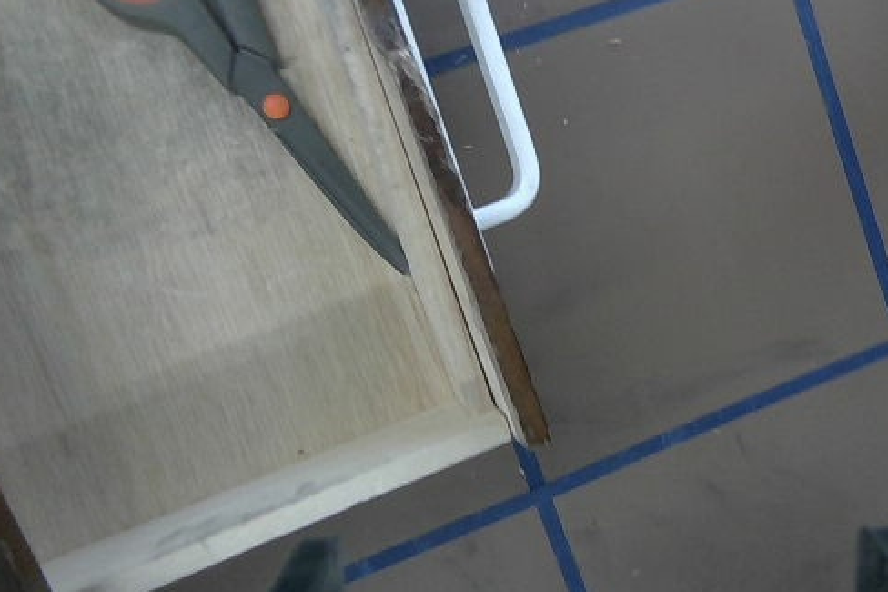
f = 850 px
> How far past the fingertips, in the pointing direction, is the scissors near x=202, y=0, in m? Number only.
0.160
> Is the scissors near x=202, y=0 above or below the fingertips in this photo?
above
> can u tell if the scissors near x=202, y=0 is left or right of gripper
left
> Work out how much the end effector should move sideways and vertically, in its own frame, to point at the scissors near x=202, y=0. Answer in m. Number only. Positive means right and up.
(-0.133, 0.132)
